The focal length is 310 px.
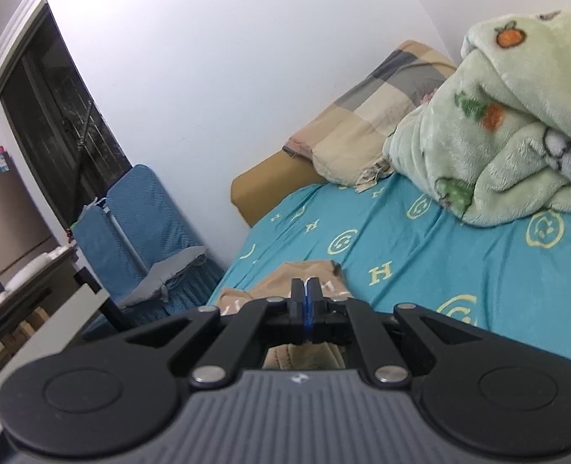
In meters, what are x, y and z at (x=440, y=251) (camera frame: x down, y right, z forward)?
(0.034, 0.248, 0.458)

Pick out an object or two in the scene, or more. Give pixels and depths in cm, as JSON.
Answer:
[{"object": "bed", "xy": [443, 253], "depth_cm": 44.9}]

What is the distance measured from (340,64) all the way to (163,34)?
2.664 feet

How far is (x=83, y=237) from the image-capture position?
158.1cm

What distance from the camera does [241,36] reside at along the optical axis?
1.093 metres

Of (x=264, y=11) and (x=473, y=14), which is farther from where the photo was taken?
(x=264, y=11)

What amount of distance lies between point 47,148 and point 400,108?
6.817ft

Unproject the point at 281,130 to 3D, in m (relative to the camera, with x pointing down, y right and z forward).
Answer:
(-0.415, -0.019, 1.235)

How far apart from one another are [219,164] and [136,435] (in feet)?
4.495

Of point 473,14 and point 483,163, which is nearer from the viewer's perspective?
point 483,163

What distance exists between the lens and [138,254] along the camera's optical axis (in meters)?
1.540

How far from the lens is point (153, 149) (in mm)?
1369

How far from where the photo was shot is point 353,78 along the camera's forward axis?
3.617 feet

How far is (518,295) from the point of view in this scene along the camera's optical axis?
0.934 feet

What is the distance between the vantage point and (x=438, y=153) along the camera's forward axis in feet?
1.442

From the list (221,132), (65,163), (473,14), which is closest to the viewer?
(473,14)

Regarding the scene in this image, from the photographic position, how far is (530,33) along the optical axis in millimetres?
236

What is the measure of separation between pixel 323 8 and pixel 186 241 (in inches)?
47.70
